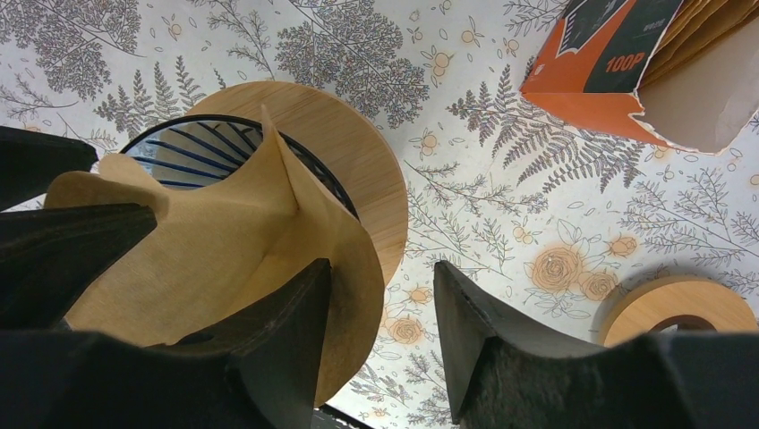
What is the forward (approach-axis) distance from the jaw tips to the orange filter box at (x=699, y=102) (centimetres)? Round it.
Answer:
approx. 8 centimetres
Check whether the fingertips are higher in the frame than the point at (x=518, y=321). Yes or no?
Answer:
yes
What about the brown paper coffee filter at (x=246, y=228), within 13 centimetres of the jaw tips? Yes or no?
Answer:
yes
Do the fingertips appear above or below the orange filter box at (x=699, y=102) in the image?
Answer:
below
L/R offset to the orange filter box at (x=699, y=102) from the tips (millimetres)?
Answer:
right 157 millimetres
